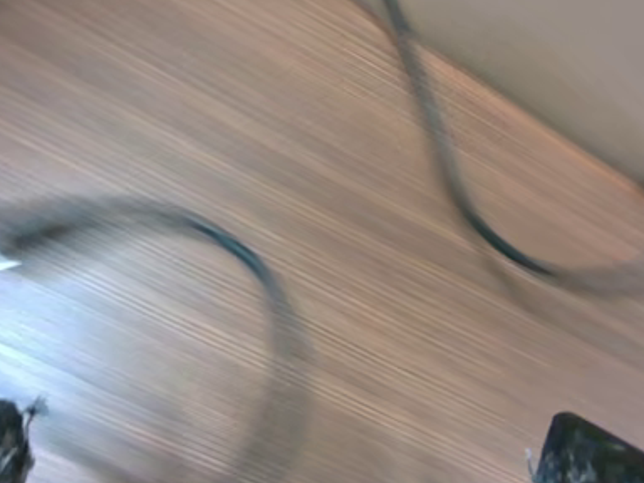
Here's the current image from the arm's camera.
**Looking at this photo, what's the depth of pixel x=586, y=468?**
85 mm

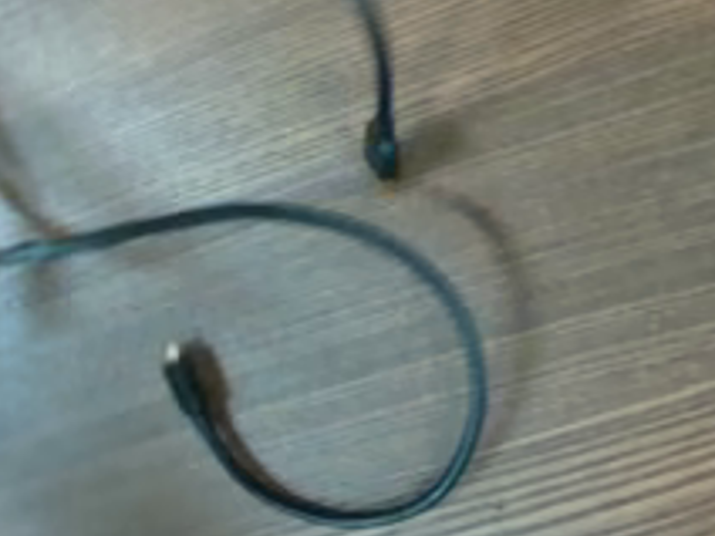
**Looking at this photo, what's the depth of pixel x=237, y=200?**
423 mm

